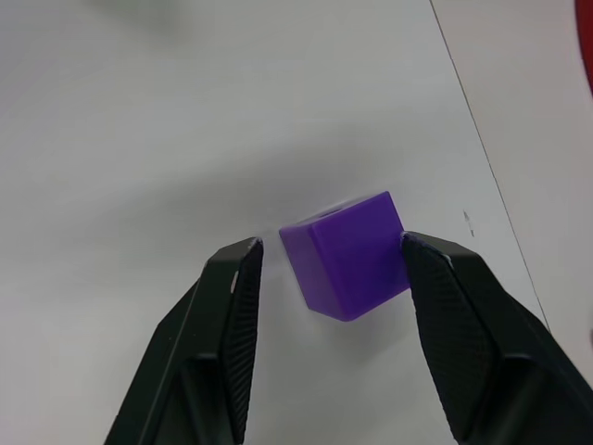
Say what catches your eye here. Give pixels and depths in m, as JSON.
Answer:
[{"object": "purple block", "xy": [351, 252], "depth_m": 0.100}]

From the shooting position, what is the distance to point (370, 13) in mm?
148

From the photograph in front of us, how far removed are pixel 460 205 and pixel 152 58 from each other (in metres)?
0.130

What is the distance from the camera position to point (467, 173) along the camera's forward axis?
0.158 meters

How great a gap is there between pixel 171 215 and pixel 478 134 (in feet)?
0.450

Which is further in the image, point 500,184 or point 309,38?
point 500,184

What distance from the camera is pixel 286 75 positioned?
13.0 cm

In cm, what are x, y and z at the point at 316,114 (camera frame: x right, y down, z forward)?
(0.7, -3.9, 13.3)

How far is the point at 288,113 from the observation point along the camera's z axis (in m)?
0.129

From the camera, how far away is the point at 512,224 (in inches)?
6.48

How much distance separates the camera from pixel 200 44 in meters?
0.119

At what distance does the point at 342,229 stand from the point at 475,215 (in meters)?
0.086

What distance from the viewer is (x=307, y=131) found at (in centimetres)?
13.1

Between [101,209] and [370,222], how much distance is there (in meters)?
0.076

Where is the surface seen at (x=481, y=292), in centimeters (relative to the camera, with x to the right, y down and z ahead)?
(3.4, 1.3, 6.7)

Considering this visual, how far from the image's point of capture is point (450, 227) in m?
0.150

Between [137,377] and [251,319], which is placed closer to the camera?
[137,377]

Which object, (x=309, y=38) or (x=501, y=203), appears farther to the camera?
(x=501, y=203)
